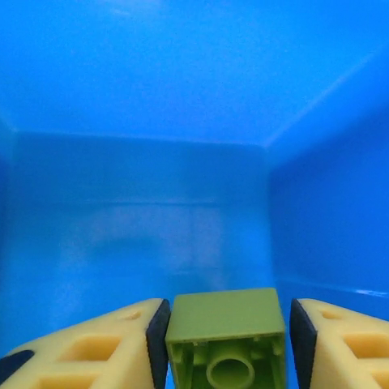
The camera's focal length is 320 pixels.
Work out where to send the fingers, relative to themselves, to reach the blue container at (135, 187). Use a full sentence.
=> Relative to the jaws and in their own frame, the blue container at (135, 187) is 4.6 cm left, 0.8 cm up and 7.4 cm forward.
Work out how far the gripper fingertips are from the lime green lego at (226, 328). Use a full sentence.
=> Measured at the fingertips, my distance to the lime green lego at (226, 328) is 1.2 cm.
